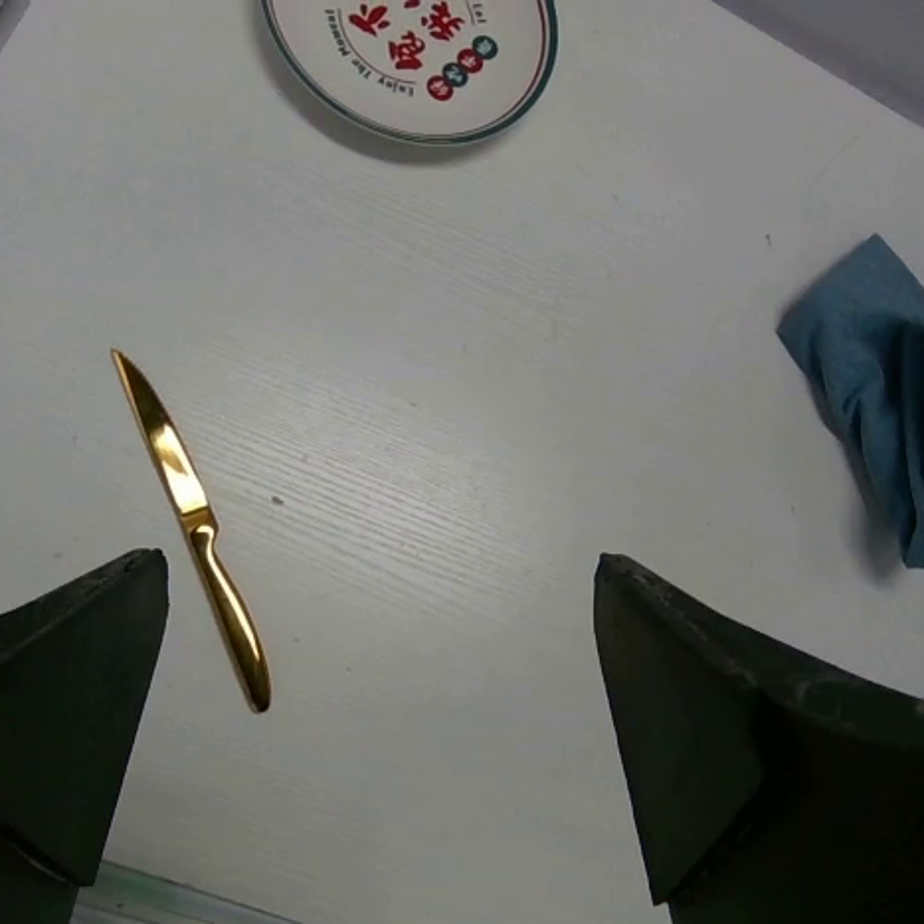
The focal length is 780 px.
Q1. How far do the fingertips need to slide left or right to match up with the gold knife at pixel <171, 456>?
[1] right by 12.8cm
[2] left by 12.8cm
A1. [2]

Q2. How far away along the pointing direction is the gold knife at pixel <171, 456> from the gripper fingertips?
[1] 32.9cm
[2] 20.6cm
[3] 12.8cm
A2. [2]

